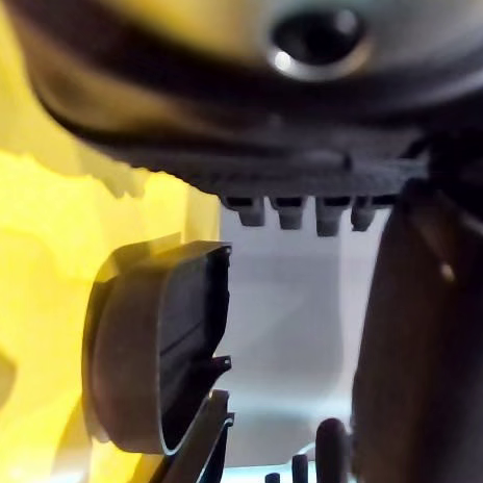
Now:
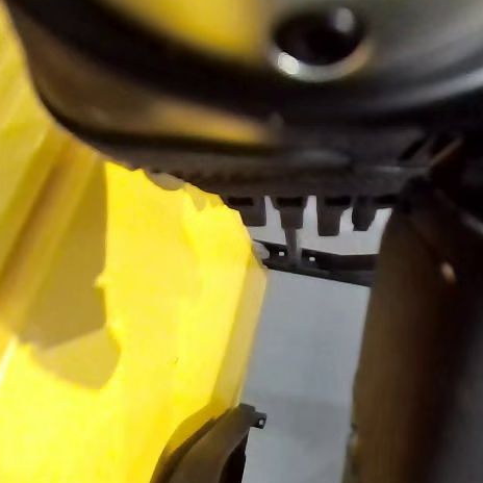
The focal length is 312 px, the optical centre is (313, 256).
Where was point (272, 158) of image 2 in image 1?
on the gripper
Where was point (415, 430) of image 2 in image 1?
on the gripper
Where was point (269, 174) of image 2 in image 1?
on the gripper
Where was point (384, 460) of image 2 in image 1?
on the gripper
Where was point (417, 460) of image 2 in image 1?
on the gripper
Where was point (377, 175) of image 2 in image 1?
on the gripper
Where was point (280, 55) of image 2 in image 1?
moved
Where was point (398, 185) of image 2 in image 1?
on the gripper
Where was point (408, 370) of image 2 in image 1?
on the gripper
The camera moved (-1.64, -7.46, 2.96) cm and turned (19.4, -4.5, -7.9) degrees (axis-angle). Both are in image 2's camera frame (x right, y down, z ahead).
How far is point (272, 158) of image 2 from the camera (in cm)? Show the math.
In image 1: it moves with the camera, so can't triangulate
Depth by eye: about 5.5 cm
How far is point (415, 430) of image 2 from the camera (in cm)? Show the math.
In image 1: it moves with the camera, so can't triangulate
Depth by eye: about 6.1 cm
